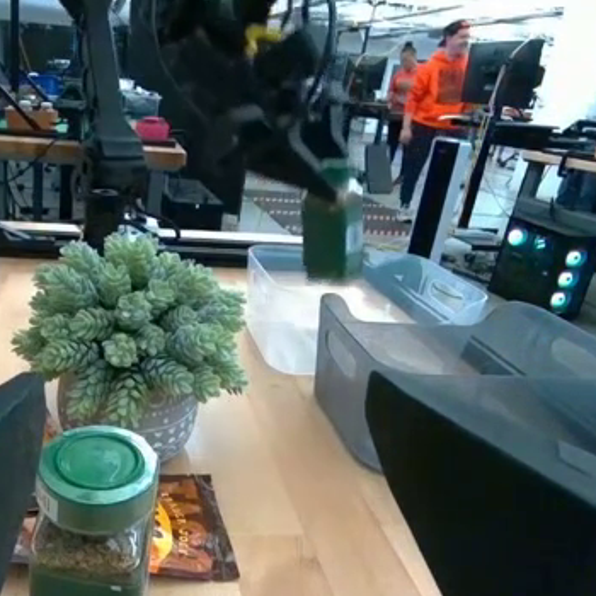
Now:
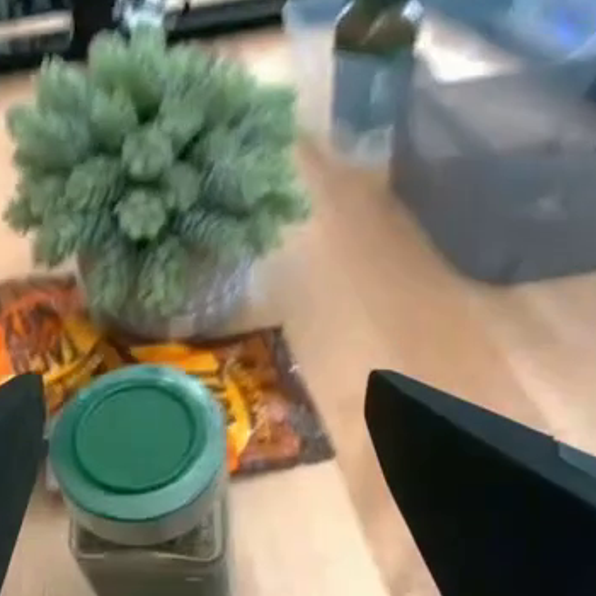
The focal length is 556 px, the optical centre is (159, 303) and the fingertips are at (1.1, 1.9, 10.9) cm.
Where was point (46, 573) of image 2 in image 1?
out of view
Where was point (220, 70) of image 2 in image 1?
[194, 270]
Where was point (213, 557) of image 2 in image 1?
[133, 566]
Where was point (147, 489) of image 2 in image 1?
[101, 488]
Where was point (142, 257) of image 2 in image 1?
[114, 384]
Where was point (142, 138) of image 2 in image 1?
[132, 298]
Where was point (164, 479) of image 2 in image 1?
[114, 484]
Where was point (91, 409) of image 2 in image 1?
[69, 442]
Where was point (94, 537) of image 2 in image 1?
[55, 527]
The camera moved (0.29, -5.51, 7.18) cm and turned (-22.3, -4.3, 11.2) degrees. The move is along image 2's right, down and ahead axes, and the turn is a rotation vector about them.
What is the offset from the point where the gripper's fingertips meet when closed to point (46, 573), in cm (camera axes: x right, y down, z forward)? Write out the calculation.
Same point in image 1: out of view, so can't triangulate
Estimated depth: about 22.3 cm
Right of the camera = (x - centre x) * depth / focal length = (46 - 159) * 22.3 / 556 = -4.5 cm
Down from the camera = (y - centre y) * depth / focal length = (573 - 303) * 22.3 / 556 = 10.8 cm
Offset = (right, down, depth) - fingertips = (-4.5, 10.8, 22.3) - (1.1, 1.9, 10.9) = (-5.6, 8.9, 11.4) cm
Would closing now pinch that exact spot? no
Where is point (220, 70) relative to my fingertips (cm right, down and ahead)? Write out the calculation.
Same point in image 1: (194, 270)
Lens distortion: small
Corrected for the turn = (194, 270) rotated by (22.3, 4.3, -11.2) degrees = (212, 24)
Parallax in y = 24 - 70 = -46 px
Pixels from centre = 24 - 303 = -279 px
Depth = (focal length * move down - pixels from centre * move ahead) / parallax = (556 * (-5.51) - (-279) * 7.18) / (-46) = (-3063.56 - (-2003.22)) / (-46) = -1060.34 / (-46) = 23.1 cm
Right of the camera = (x - centre x) * depth / focal length = (220 - 159) * 23.1 / 556 = 2.5 cm
Down from the camera = (y - centre y) * depth / focal length = (70 - 303) * 23.1 / 556 = -9.7 cm
Offset = (right, down, depth) - fingertips = (2.5, -9.7, 23.1) - (1.1, 1.9, 10.9) = (1.4, -11.6, 12.2) cm
Would closing now pinch that exact spot? no
